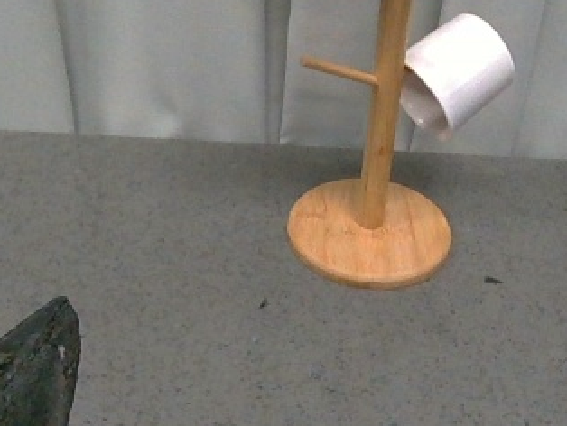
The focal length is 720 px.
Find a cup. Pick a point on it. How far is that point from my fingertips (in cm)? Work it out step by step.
Where the fingertips would meet: at (380, 324), depth ≈ 10.2 cm
Cup: at (459, 65), depth ≈ 49.4 cm
Forward = object depth − fingertip depth = 49.4 − 10.2 = 39.2 cm
Right of the fingertips ≈ 9.4 cm
Down from the fingertips ≈ -10.6 cm
Total distance = √(forward² + right² + down²) = √(39.2² + 9.4² + (-10.6)²) = 41.7 cm
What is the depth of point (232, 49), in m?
0.638
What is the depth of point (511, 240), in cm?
58.7
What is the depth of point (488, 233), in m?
0.592
